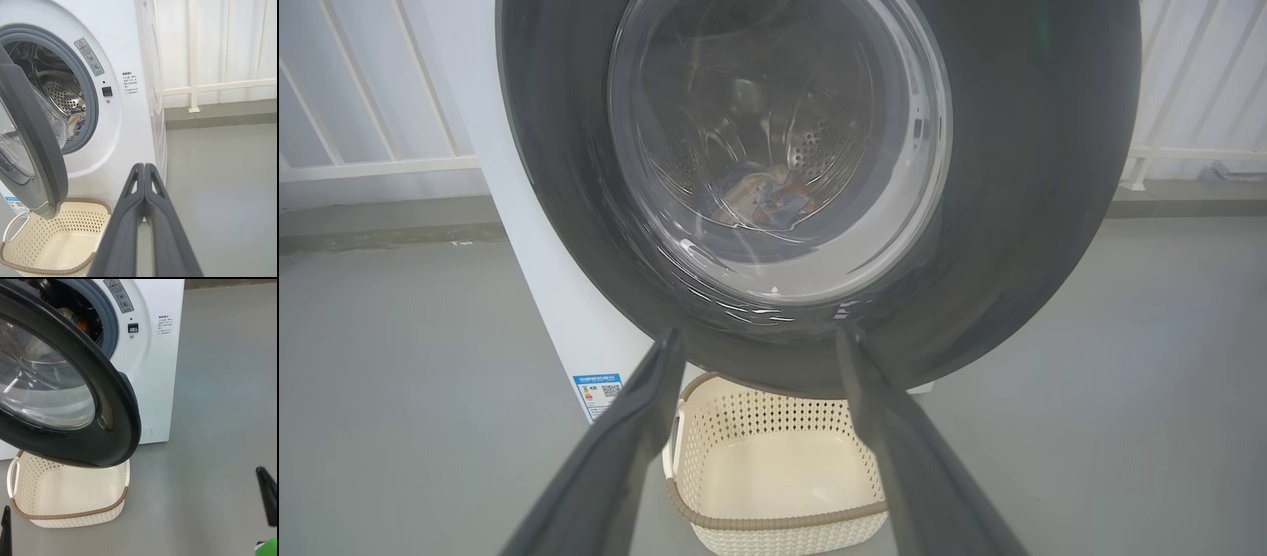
Along the camera's viewing axis, the surface at 1150,170 is 126.8 cm out.
Along the camera's viewing axis, the surface at 437,147 is 96.8 cm out.
Along the camera's viewing axis, the surface at 442,27 is 31.1 cm out.
Along the camera's viewing axis, the surface at 974,265 is 28.7 cm out.
Along the camera's viewing axis, the surface at 404,387 is 65.2 cm out.
